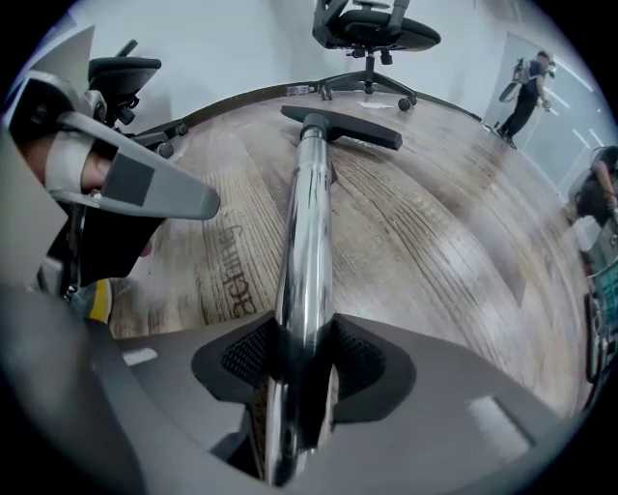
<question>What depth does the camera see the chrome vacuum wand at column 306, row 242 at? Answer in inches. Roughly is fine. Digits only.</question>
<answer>4</answer>
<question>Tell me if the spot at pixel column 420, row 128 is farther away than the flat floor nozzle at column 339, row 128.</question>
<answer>yes</answer>
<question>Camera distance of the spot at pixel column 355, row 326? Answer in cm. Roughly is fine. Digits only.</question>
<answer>8</answer>
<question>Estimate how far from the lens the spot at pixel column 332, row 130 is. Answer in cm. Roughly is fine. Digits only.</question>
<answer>21</answer>
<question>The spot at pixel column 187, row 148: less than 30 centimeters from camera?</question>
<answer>no</answer>
